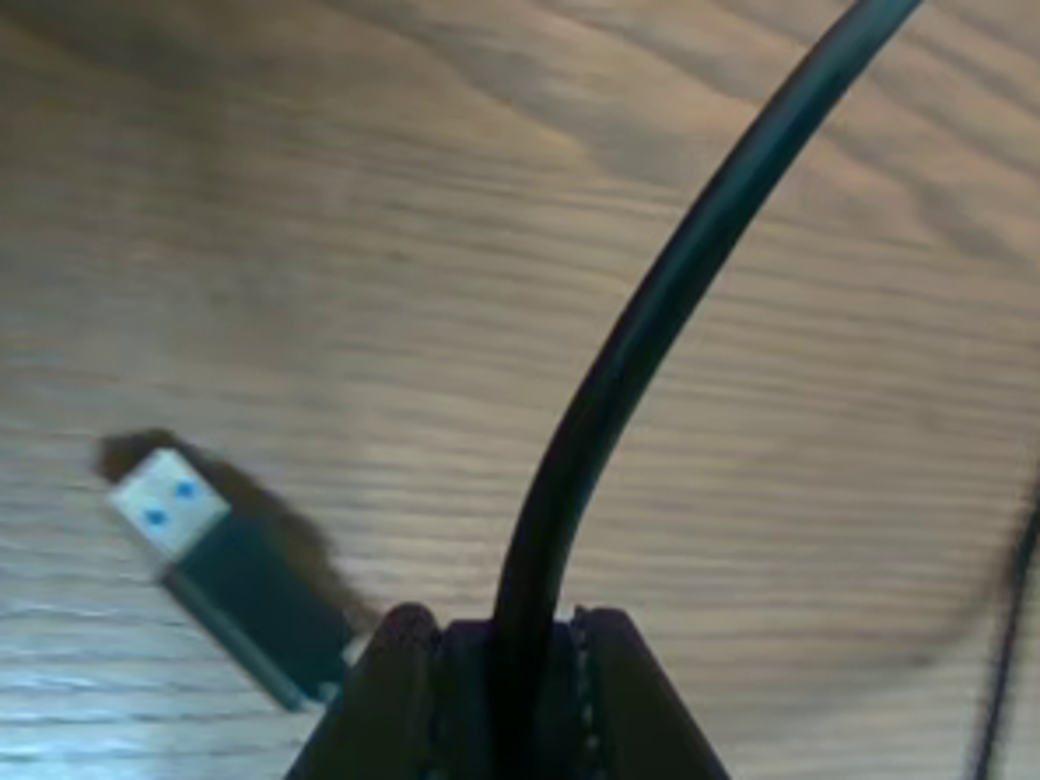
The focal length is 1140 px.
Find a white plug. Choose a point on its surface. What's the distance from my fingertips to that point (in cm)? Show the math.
Where the fingertips would meet: pixel (509, 683), depth ≈ 9.5 cm
White plug: pixel (166, 494), depth ≈ 16.1 cm
Ahead = object depth - fingertip depth = 16.1 - 9.5 = 6.6 cm
Right of the fingertips ≈ -4.9 cm
Down from the fingertips ≈ -0.3 cm
Distance = √(ahead² + right² + down²) = √(6.6² + (-4.9)² + (-0.3)²) = 8.2 cm
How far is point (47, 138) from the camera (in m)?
0.15
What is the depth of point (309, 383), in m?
0.17
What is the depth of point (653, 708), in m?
0.07
